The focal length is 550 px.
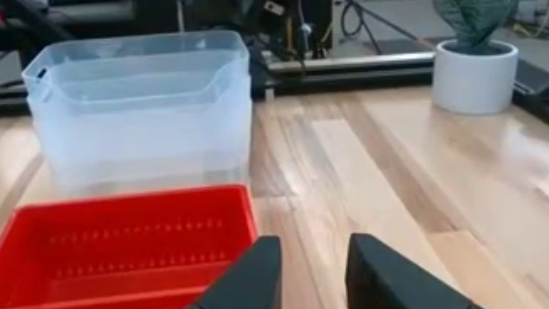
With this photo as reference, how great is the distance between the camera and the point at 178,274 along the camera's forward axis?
1.267ft

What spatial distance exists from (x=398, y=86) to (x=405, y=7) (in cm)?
330.9

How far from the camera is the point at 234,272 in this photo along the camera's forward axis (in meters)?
0.085

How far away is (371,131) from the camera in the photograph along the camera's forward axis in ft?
2.243

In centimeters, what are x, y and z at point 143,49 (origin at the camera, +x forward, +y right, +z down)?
(59.5, -14.5, -11.6)

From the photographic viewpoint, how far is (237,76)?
0.505 m

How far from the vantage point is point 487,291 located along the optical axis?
393 millimetres

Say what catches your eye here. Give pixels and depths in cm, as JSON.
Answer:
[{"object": "table", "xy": [392, 197], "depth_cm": 52.3}]

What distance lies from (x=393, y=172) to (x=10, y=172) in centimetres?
40.6

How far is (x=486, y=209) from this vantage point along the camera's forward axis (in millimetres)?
505

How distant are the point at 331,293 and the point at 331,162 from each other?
228 mm

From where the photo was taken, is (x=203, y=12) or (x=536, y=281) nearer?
(x=536, y=281)

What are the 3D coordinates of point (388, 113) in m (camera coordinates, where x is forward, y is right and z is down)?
(0.753, 0.156, -0.056)

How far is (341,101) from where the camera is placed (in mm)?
801

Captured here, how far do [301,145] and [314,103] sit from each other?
6.53 inches

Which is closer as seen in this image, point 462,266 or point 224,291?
point 224,291

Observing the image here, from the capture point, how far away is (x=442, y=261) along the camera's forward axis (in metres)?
0.428
